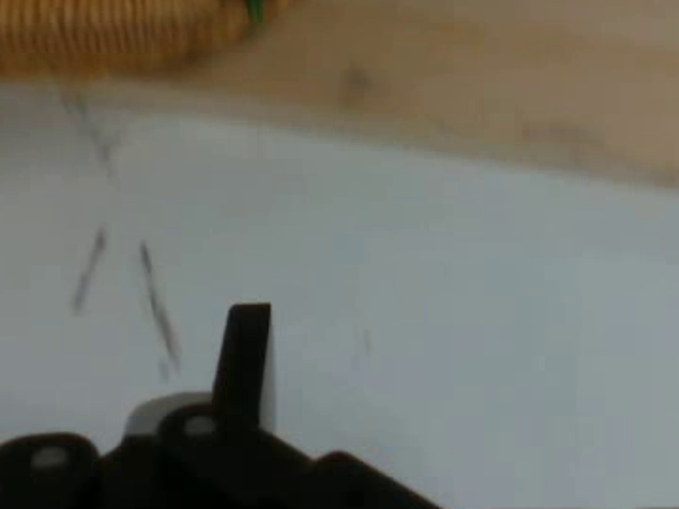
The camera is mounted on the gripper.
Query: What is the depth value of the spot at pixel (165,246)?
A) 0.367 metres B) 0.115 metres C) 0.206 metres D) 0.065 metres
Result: A)
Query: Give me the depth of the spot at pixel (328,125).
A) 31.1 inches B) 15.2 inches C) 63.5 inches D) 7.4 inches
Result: B)
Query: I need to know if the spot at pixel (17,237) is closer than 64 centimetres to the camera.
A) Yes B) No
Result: A)
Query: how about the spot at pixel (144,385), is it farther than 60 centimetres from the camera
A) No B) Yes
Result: A)
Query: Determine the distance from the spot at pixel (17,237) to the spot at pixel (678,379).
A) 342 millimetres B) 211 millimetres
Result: B)
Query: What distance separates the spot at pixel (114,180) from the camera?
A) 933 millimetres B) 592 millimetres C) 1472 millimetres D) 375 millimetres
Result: D)
